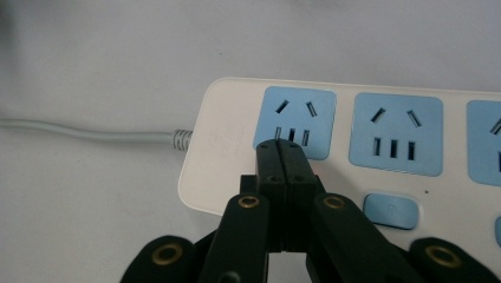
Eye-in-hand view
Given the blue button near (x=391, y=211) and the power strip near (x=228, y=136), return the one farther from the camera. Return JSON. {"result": "power strip"}
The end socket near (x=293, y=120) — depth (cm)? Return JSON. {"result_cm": 11.8}
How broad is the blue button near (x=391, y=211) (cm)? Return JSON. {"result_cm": 1.1}
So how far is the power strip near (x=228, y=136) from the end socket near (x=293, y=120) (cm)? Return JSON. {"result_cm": 3.1}
